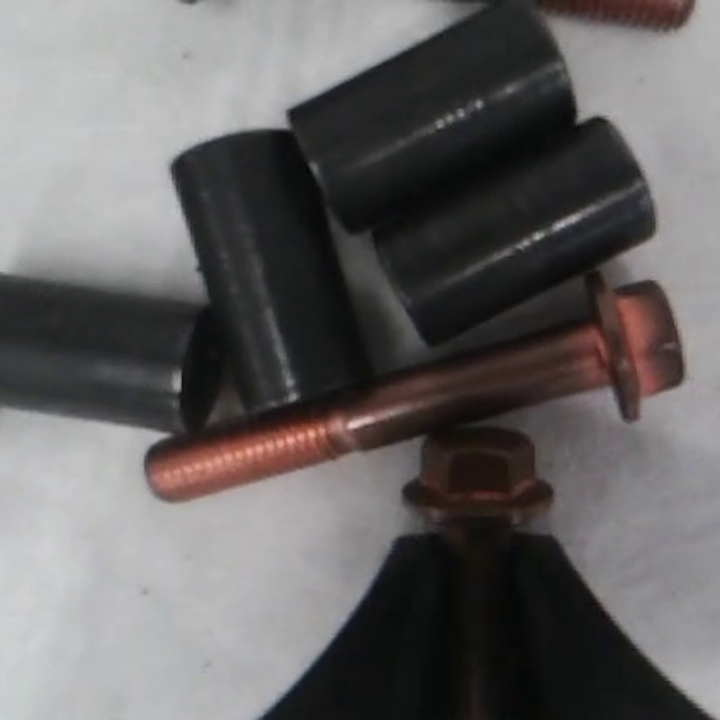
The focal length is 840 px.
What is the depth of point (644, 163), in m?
0.120
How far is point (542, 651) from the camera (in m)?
0.086
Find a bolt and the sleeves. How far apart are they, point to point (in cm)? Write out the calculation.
Bolt: at (479, 484), depth ~ 10.7 cm
Sleeves: at (435, 114), depth ~ 10.4 cm
Difference across the image ~ 4.7 cm
Depth difference = 10.7 - 10.4 = 0.3 cm
Total distance = sqrt(difference across the image**2 + depth difference**2) = sqrt(4.7**2 + 0.3**2) = 4.7 cm
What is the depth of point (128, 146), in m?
0.119
